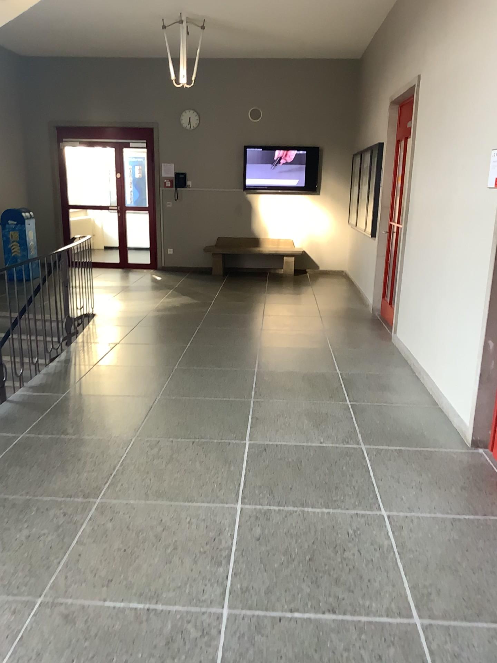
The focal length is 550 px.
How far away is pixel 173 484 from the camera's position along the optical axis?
2.84 metres

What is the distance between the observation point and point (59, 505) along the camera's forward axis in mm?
2641

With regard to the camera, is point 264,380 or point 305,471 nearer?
point 305,471

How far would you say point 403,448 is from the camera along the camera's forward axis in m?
3.26

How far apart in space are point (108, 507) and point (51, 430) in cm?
100

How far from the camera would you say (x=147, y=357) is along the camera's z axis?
15.8ft

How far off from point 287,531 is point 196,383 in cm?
194

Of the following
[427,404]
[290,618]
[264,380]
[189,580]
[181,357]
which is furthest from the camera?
[181,357]

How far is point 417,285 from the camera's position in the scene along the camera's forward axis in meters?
4.74

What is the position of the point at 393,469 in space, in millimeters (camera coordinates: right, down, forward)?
(788, 762, 3020)

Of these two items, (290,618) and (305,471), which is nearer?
(290,618)

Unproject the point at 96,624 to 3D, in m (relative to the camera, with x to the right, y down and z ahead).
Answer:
(-0.54, 1.04, 1.94)

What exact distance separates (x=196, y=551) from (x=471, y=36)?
11.5 feet

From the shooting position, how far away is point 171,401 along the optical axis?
12.8ft

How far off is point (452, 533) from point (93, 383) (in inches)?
109

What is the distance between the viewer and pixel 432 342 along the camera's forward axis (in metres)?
4.20

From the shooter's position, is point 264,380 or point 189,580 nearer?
point 189,580

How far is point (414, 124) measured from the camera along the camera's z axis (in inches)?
191

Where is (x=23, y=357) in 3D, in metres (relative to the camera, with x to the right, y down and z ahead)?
(-1.72, 0.21, 4.20)

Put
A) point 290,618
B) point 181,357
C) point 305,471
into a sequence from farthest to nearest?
1. point 181,357
2. point 305,471
3. point 290,618

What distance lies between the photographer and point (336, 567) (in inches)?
88.7

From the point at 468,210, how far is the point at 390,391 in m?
1.43

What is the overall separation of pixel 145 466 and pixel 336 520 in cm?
109
